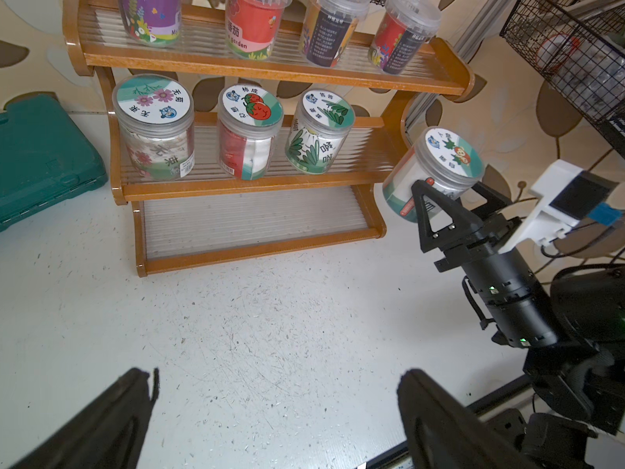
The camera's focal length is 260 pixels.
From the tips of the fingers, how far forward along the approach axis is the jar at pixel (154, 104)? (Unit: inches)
About 10.0 in, forward only.
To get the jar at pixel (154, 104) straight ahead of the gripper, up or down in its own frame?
Go up.
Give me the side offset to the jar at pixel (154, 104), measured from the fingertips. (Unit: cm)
13.5 cm left, more or less.
